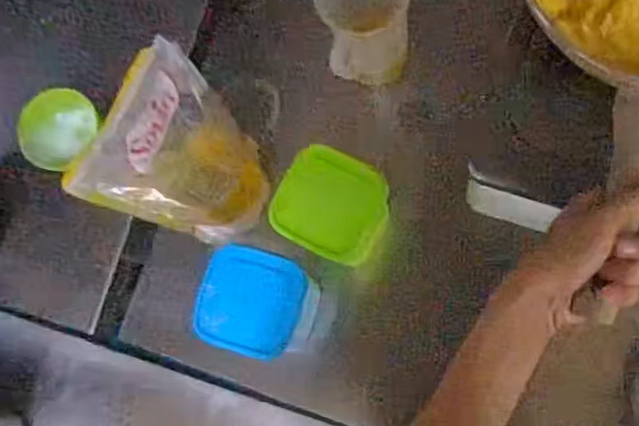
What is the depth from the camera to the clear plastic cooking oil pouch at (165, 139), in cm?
57.1
